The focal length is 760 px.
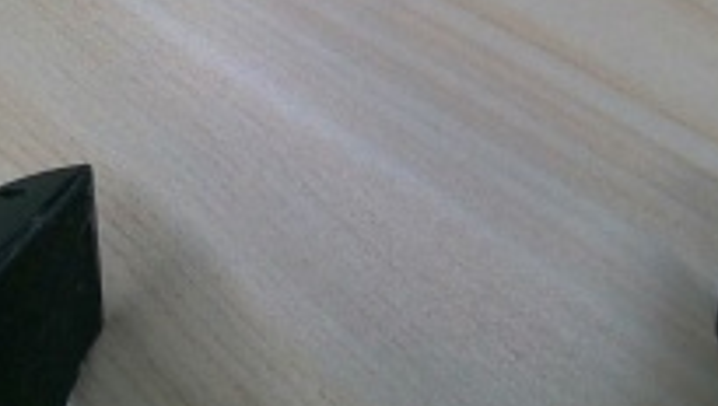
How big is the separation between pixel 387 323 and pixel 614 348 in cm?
3.0

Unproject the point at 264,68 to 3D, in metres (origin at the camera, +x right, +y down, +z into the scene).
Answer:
(-0.015, -0.022, 0.120)

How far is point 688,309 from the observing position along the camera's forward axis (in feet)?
0.35

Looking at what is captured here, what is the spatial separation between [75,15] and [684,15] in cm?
10.2

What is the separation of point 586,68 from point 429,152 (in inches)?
1.19

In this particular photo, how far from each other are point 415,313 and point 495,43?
47 mm

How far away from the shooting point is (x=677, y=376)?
4.01 inches

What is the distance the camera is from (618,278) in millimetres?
107

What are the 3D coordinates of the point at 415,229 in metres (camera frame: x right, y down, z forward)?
(0.008, 0.004, 0.109)

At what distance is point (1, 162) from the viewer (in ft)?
0.36

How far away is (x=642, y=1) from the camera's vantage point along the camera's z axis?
12.8 cm

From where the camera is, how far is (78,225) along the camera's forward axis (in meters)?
0.08

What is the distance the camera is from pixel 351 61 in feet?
0.40

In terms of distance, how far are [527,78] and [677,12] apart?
0.099 feet

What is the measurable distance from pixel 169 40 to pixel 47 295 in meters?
0.06

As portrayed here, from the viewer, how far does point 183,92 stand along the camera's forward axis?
0.385 feet

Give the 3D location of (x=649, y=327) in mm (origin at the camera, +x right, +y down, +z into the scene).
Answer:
(39, 16, 105)

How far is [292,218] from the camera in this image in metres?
0.11
